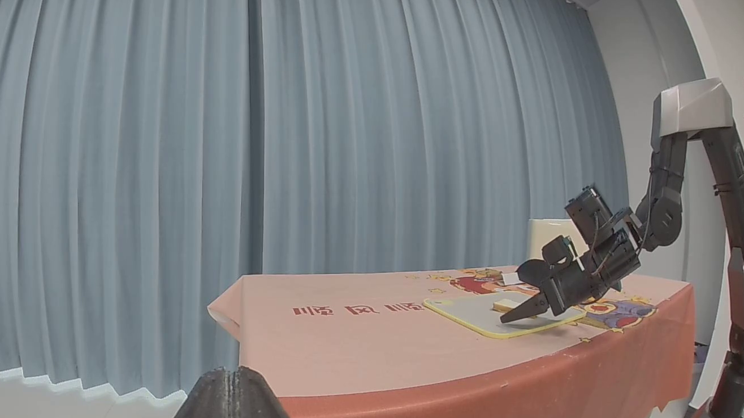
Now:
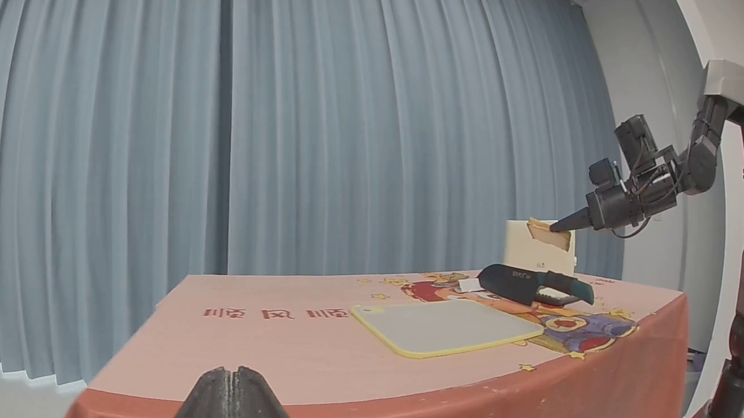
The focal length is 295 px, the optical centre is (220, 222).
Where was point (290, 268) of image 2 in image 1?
[321, 266]
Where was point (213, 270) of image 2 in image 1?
[250, 270]
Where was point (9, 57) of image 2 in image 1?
[28, 55]
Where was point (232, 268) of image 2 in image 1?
[267, 267]
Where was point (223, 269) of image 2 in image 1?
[257, 269]
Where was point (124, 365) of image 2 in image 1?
[263, 367]
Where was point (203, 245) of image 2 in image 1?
[237, 246]
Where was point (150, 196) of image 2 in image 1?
[181, 196]
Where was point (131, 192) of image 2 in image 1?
[161, 193]
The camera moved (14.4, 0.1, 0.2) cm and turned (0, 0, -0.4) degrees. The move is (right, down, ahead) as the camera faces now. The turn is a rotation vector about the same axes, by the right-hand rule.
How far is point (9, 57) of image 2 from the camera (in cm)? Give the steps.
Same point in image 1: (28, 55)
Lens distortion: too large to triangulate
Estimated depth ≈ 132.4 cm
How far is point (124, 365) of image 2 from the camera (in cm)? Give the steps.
Same point in image 1: (263, 367)
Lens distortion: too large to triangulate
Estimated depth ≈ 28.2 cm
